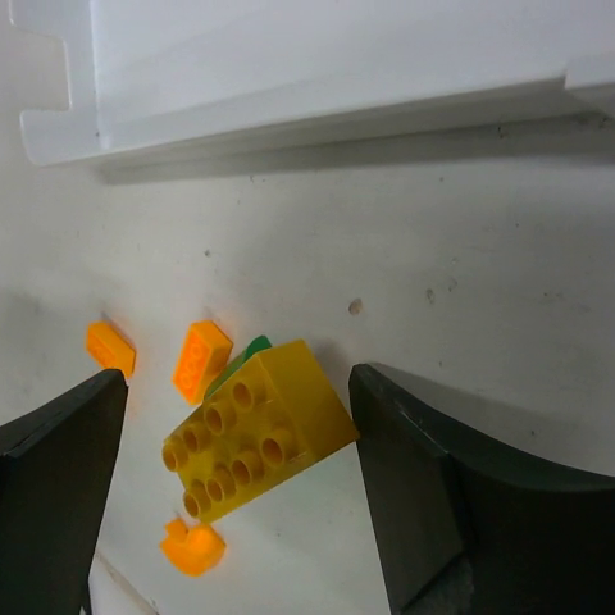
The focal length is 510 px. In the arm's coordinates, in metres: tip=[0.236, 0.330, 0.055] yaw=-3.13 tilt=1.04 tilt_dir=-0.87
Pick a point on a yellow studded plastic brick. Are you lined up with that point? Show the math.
Yellow studded plastic brick: pixel (276, 417)
Where the gripper would land if it went straight down: (237, 376)
Offset right in the picture ~ 0.022 m
Offset up in the picture ~ -0.005 m
Picture right, in the arm's axes = (cos(yaw), sin(yaw)) = (cos(-3.13), sin(-3.13)) = (-1.000, -0.012)
Picture up, in the arm's axes = (-sin(yaw), cos(yaw)) = (0.012, -1.000)
Move = offset right * picture right + offset up * picture up = 0.022 * (-1.000, -0.012) + (-0.005) * (0.012, -1.000) = (-0.022, 0.005) m
Goal = tip + move = (0.236, 0.330) + (-0.022, 0.005) = (0.214, 0.335) m
Distance to move = sqrt((-0.022)**2 + 0.005**2) = 0.023 m
Lined up (within 0.02 m)? 0.023 >= 0.02, so no
